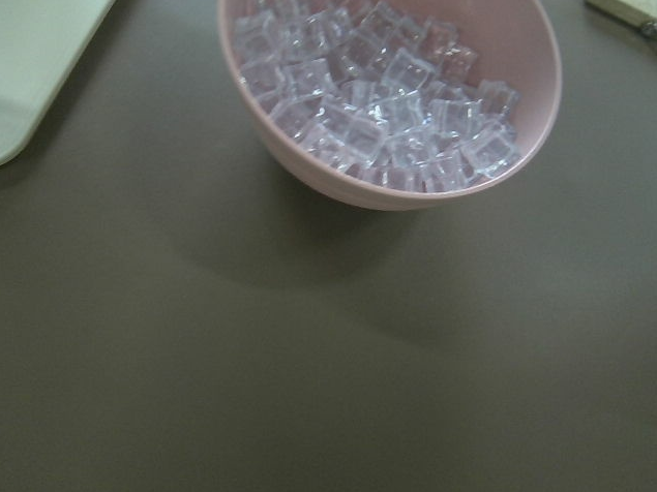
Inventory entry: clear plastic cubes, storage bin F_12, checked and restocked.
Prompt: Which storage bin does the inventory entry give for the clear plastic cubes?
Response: The entry gives storage bin F_12.

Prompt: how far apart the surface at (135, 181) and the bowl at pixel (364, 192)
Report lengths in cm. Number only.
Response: 15.5

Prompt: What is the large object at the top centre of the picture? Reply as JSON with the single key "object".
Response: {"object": "bowl"}

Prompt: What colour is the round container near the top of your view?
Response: Light pink

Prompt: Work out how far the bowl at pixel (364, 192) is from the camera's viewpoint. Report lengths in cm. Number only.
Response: 23.4

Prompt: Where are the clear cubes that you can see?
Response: The clear cubes are in the bowl.

